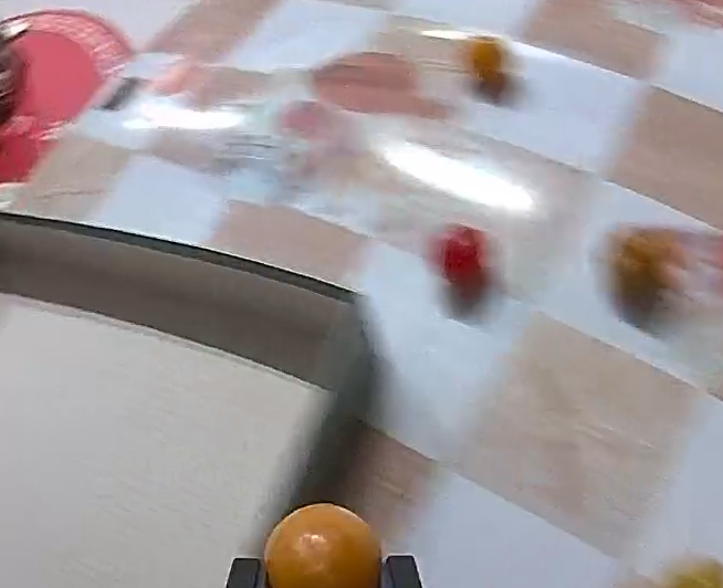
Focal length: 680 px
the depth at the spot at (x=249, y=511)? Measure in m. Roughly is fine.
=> It's 0.21 m away.
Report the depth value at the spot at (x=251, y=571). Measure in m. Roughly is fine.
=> I'd estimate 0.10 m.
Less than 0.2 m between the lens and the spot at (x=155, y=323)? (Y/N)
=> N
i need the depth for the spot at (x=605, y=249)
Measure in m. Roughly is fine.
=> It's about 0.23 m away.
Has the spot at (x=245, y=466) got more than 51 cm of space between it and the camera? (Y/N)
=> N
